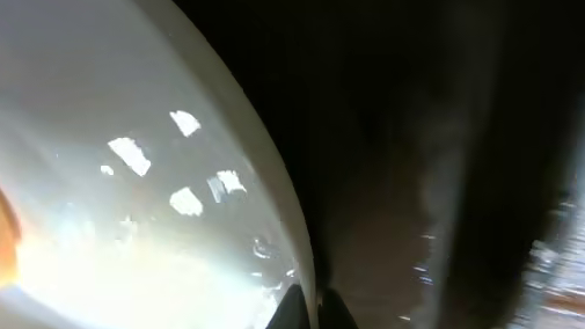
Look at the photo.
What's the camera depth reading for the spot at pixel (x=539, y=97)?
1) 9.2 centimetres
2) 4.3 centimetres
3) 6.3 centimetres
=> 3
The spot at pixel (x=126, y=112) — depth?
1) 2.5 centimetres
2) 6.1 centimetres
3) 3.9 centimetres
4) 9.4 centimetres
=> 4
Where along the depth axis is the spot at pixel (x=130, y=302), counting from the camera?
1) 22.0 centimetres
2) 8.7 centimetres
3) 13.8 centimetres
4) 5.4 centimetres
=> 3
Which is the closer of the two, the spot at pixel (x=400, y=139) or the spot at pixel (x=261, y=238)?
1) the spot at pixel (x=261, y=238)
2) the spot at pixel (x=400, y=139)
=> 2
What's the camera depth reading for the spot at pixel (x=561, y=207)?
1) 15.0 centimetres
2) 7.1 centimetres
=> 2
